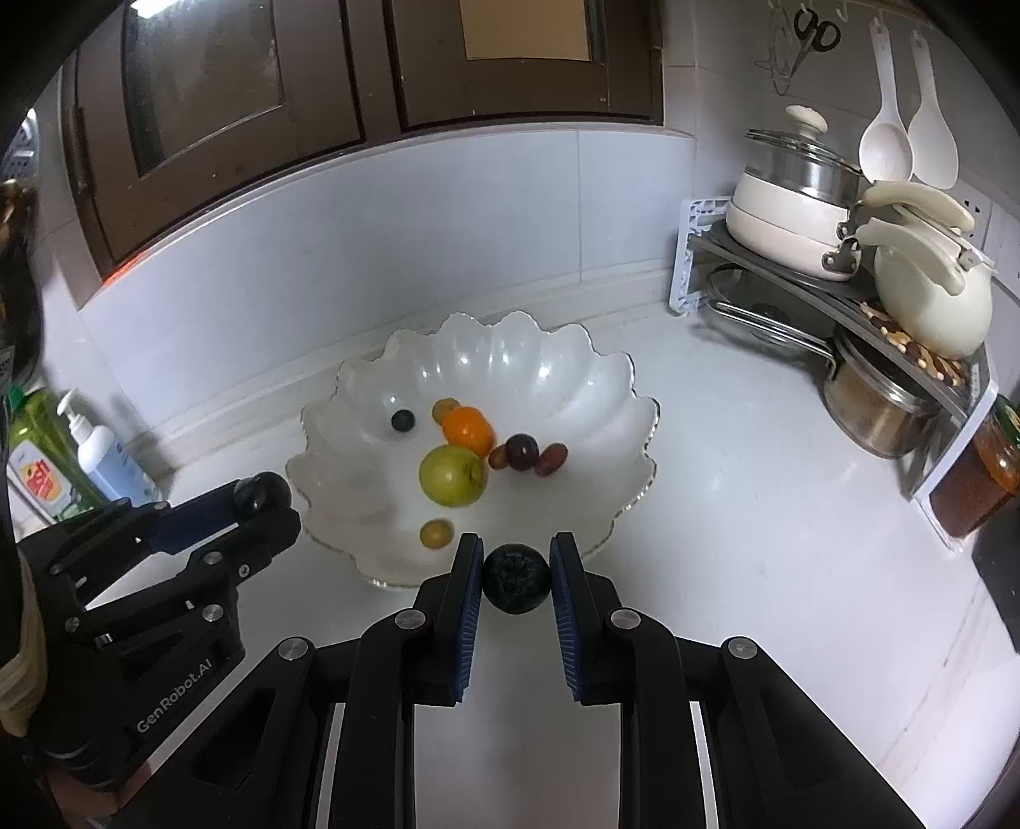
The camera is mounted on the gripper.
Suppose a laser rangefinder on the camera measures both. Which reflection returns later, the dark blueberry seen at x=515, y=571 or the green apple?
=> The green apple
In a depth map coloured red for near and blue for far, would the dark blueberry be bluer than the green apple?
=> No
